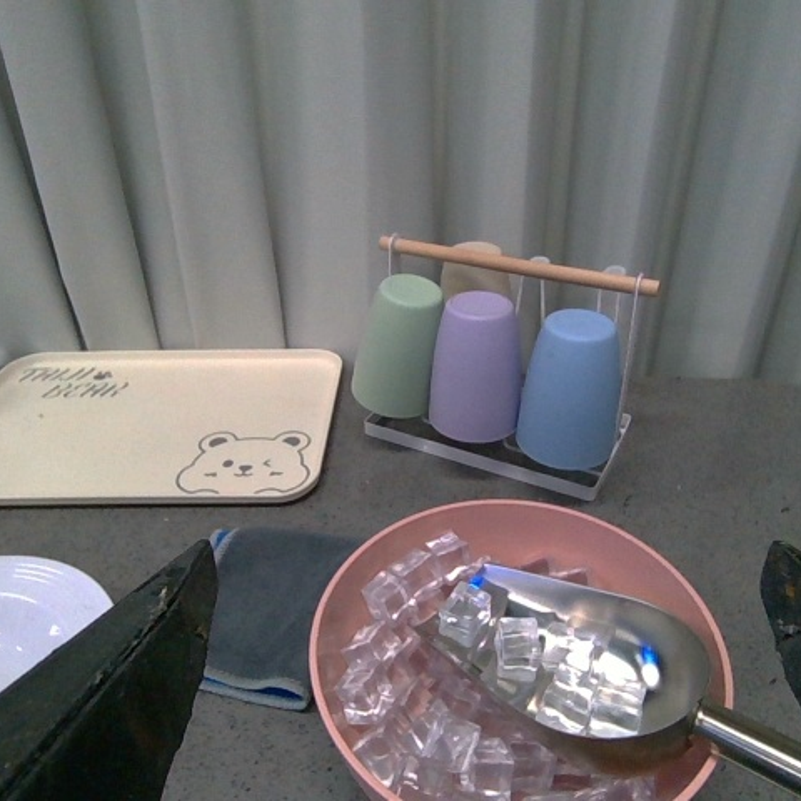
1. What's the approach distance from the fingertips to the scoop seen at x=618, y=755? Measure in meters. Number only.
0.090
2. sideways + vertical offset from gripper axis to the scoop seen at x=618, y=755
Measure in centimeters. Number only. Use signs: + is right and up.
7.4, -19.3
